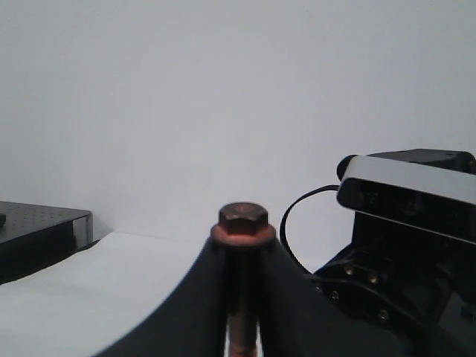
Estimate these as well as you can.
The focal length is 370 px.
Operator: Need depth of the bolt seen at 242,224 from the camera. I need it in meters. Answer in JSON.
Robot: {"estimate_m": 0.106}
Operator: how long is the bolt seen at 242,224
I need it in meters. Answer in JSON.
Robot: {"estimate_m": 0.015}
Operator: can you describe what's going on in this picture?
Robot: it's a close view over a white surface with a plain pale grey background. a blurry, dark part with a reddish-brown tip sticks up in the foreground, and there's black and white robotic-looking hardware on the right. a dark object with a textured top is partly visible at the left edge.
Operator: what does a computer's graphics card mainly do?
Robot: it handles the work of drawing images and video for the screen.
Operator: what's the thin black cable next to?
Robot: it's next to the black and white machinery on the right.
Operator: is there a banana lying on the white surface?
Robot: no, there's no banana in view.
